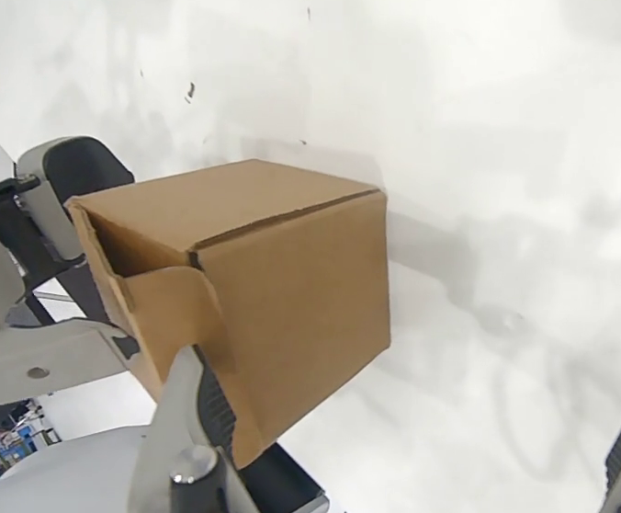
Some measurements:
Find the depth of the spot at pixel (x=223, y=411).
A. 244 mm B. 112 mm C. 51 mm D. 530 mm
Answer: B
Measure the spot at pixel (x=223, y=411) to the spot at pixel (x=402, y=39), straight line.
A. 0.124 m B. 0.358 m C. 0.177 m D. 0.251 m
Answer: A
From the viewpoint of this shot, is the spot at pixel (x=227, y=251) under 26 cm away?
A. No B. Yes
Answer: B
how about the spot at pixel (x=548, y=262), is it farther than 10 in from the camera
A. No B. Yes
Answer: A
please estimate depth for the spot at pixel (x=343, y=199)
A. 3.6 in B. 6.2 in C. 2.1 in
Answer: B
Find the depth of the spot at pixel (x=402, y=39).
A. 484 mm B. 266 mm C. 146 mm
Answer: C
